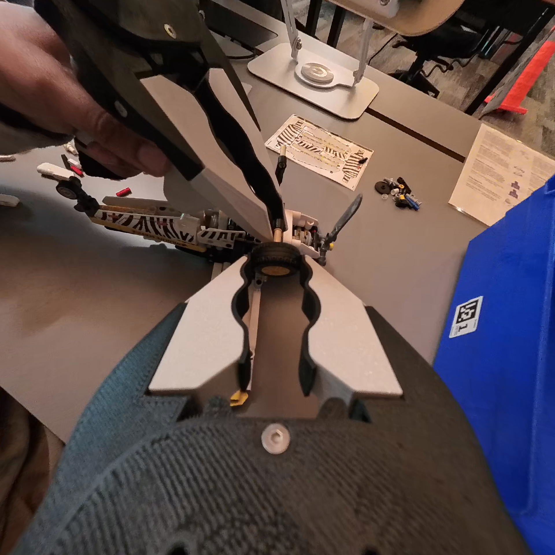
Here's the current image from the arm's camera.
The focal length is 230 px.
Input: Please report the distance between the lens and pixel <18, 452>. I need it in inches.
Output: Roughly 8 in.
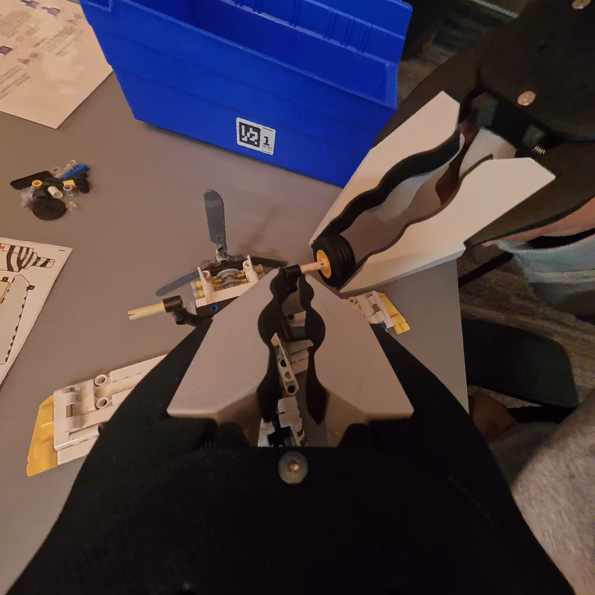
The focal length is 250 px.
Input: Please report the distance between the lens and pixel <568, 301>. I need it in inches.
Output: Roughly 9 in.
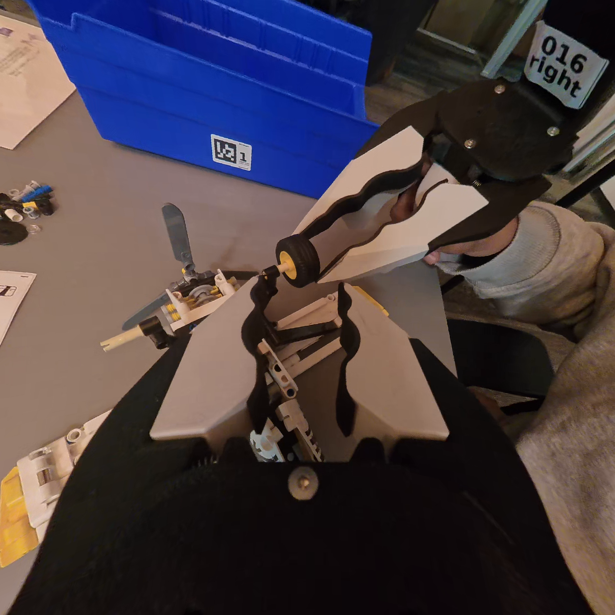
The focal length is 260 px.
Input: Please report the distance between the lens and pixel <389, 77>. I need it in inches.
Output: Roughly 88 in.
